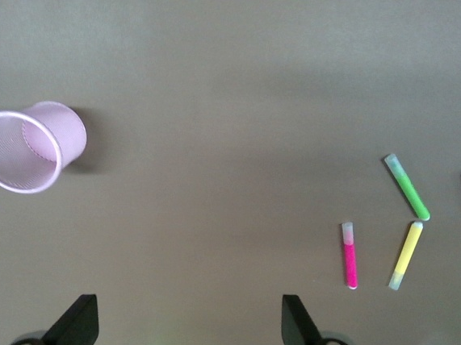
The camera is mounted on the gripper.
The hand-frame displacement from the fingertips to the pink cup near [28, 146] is 23 cm to the left, 11 cm up and 26 cm forward.
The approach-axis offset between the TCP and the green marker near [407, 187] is 30 cm.
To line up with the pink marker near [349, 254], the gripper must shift right.
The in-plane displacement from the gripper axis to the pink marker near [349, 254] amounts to 24 cm to the right and 6 cm down.
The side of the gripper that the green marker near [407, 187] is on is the right.
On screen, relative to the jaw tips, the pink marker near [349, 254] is higher.
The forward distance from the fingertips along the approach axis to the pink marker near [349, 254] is 34 cm.
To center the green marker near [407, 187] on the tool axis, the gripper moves 30 cm to the right and 5 cm up.
